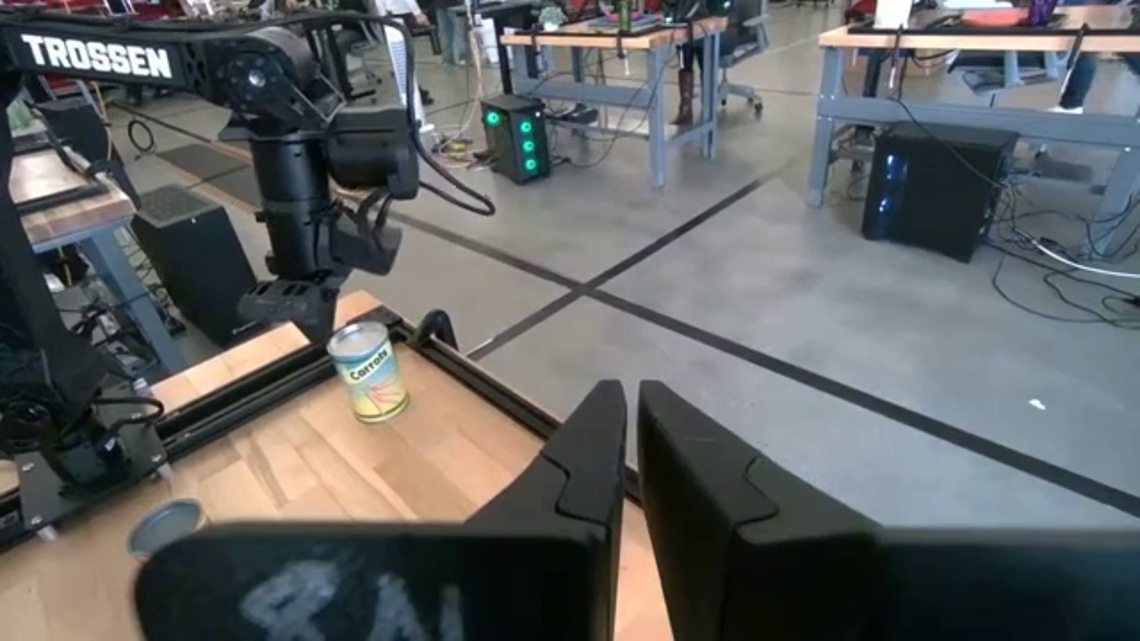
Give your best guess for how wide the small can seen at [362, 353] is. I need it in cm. 5.8 centimeters
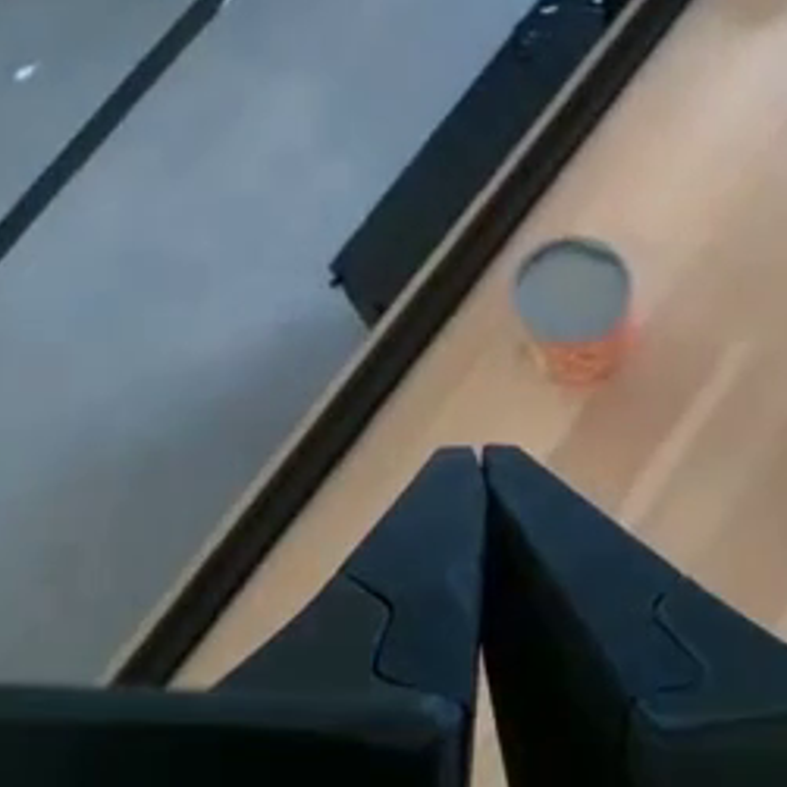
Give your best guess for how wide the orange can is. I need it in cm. 5.9 centimeters
